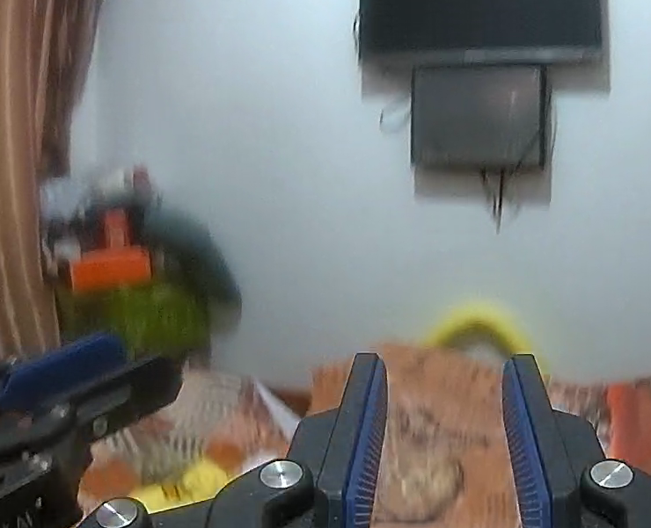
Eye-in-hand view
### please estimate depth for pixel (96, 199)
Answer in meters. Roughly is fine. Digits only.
1.81

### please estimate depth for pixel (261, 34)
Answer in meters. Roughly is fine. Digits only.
1.81

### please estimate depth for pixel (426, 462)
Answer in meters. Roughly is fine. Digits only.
0.78

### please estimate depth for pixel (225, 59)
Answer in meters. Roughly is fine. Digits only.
1.89

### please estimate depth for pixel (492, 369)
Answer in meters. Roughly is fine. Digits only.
1.01

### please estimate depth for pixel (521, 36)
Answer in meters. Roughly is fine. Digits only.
1.34

